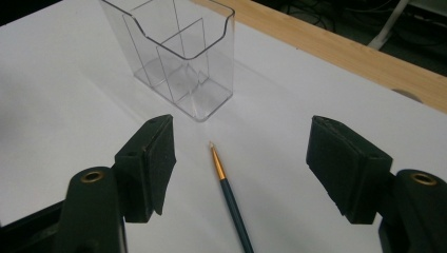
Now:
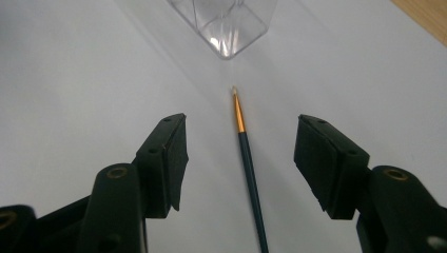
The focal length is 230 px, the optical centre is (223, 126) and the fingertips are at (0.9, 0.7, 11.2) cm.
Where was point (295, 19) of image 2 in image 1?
[254, 83]
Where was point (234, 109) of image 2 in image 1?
[213, 159]
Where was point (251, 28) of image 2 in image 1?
[218, 95]
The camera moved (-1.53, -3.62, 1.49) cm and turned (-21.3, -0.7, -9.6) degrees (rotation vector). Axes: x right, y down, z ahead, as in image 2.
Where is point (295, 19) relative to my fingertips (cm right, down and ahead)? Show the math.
Same point in image 1: (254, 83)
Lens distortion: small
Corrected for the turn = (254, 83) rotated by (21.3, 0.7, 9.6) degrees = (278, -9)
Disparity in y = -9 - 19 = -28 px
Pixels from centre = -9 - 126 = -135 px
Depth = (focal length · move down - pixels from centre · move ahead) / disparity = (230 · (-3.62) - (-135) · 1.49) / (-28) = (-832.6 - (-201.15)) / (-28) = -631.45 / (-28) = 22.6 cm
Right of the camera ≈ 7.2 cm
Down from the camera ≈ -10.6 cm
From the fingertips = (right, down, depth) - fingertips = (7.2, -10.6, 22.6) - (0.9, 0.7, 11.2) = (6.3, -11.3, 11.4) cm
Between the fingers? no
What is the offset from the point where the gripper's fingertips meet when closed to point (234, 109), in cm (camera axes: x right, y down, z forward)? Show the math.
Same point in image 1: (213, 159)
Lens distortion: small
Corrected for the turn = (213, 159) rotated by (21.3, 0.7, 9.6) degrees = (218, 71)
Disparity in y = 71 - 109 = -38 px
Pixels from centre = 71 - 126 = -55 px
Depth = (focal length · move down - pixels from centre · move ahead) / disparity = (230 · (-3.62) - (-55) · 1.49) / (-38) = (-832.6 - (-81.95)) / (-38) = -750.65 / (-38) = 19.8 cm
Right of the camera = (x - centre x) · depth / focal length = (234 - 223) · 19.8 / 230 = 0.9 cm
Down from the camera = (y - centre y) · depth / focal length = (109 - 126) · 19.8 / 230 = -1.5 cm
From the fingertips = (right, down, depth) - fingertips = (0.9, -1.5, 19.8) - (0.9, 0.7, 11.2) = (0.0, -2.2, 8.6) cm
Between the fingers? no
